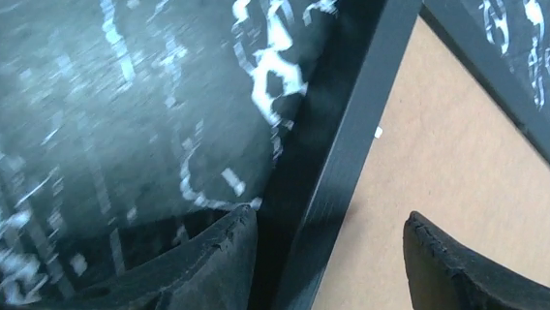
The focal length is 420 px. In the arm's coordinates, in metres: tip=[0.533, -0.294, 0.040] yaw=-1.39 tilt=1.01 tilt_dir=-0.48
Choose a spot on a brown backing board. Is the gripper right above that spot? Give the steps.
Brown backing board: at (453, 160)
Spot straight below the gripper: (327, 216)
Gap right in the picture ≈ 0.098 m
Gap up in the picture ≈ 0.010 m
Picture right, in the arm's axes = (cos(yaw), sin(yaw)) = (cos(-1.39), sin(-1.39)) = (0.180, -0.984)
Picture up, in the arm's axes = (-sin(yaw), cos(yaw)) = (0.984, 0.180)
Move = gap right × picture right + gap up × picture up = 0.098 × (0.180, -0.984) + 0.010 × (0.984, 0.180) = (0.027, -0.095) m
Goal = tip + move = (0.533, -0.294) + (0.027, -0.095) = (0.560, -0.389) m
Distance to move = √(0.027² + (-0.095)²) = 0.099 m
Lined up (within 0.02 m)? 0.099 ≥ 0.02, so no
